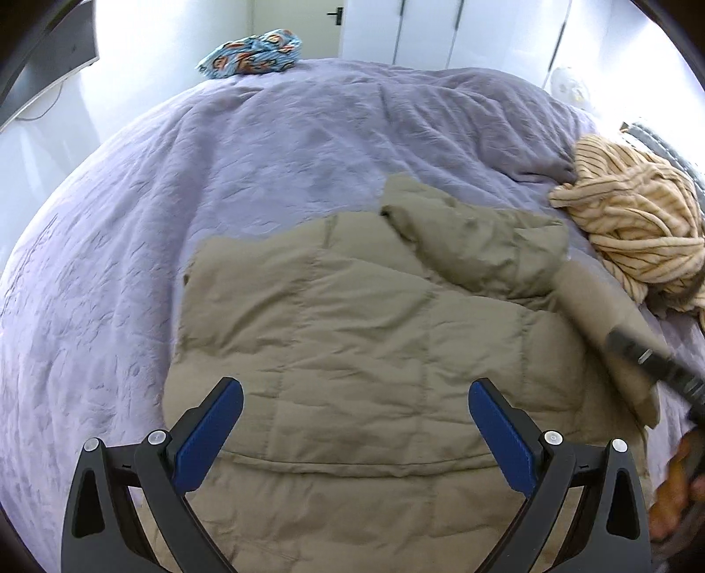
Q: Depth to the surface at (x=240, y=195), please. Report lengths in cm. A rough figure will do.
A: 31 centimeters
Q: Estimate depth: the surface at (x=451, y=200). Report lengths in cm. A rough figure will do.
A: 27 centimeters
Q: Which is farther out, the surface at (x=172, y=212) or the surface at (x=316, y=529)?
A: the surface at (x=172, y=212)
Q: The surface at (x=528, y=238) and the surface at (x=365, y=374): which is further from the camera?
A: the surface at (x=528, y=238)
Q: how far apart the surface at (x=365, y=374) and the surface at (x=528, y=238)
Report lengths in cm. A rough figure will do.
A: 24 centimeters
Q: What's the length of the vector from the surface at (x=316, y=529) to the surface at (x=240, y=195) in cm? A rough figure will do.
A: 35 centimeters
